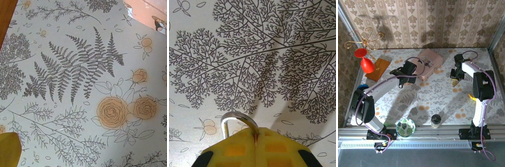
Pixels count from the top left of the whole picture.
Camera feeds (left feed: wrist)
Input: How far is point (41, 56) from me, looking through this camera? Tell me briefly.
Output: Looks like 285 mm.
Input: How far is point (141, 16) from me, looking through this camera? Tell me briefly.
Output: Looks like 208 mm.
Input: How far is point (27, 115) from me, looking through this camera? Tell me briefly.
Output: Looks like 281 mm.
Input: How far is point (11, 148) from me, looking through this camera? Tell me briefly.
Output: Looks like 95 mm.
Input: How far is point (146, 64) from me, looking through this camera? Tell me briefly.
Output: Looks like 222 mm.
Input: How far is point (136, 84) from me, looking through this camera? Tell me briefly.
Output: Looks like 224 mm.
